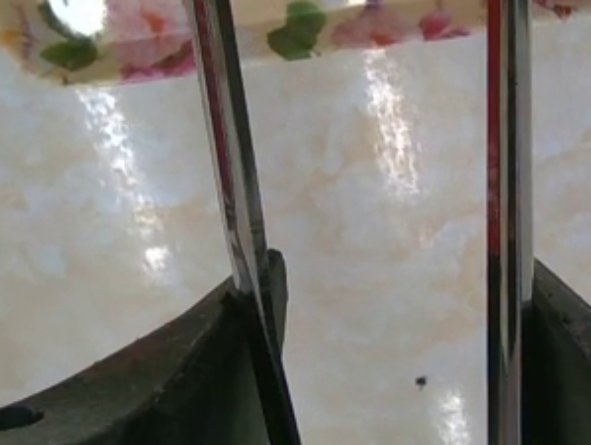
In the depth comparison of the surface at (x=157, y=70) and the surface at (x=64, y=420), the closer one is the surface at (x=64, y=420).
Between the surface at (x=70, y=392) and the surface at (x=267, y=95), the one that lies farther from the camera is the surface at (x=267, y=95).
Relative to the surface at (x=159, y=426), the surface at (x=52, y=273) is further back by two hundred forty-five millimetres.
